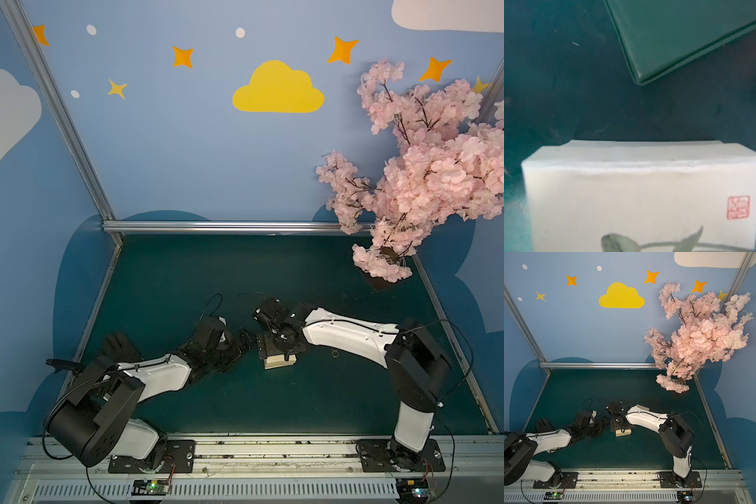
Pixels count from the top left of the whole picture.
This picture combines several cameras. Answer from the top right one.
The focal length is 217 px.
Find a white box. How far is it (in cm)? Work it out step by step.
Position in the image: (642, 238)
Edge pixels: (532, 245), (755, 245)
Apparent span = 755 - 532 = 223 px
Actual span ≈ 8.4 cm
Distance = focal length × actual span / apparent span = 217 × 8.4 / 223 = 8.2 cm
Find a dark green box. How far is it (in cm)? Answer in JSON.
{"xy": [698, 12], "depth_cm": 8.1}
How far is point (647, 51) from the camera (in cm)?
8.3
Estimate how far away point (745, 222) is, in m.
0.081
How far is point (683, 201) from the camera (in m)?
0.079
